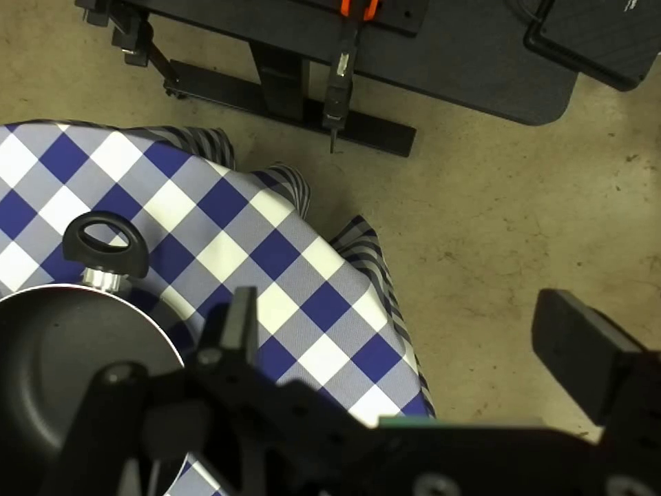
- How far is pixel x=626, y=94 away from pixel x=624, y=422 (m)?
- 1.411 metres
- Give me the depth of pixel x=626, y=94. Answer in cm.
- 127.3 centimetres
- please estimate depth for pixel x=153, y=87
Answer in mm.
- 1220 millimetres
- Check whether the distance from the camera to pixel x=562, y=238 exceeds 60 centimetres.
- Yes
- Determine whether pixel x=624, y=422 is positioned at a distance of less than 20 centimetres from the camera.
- Yes
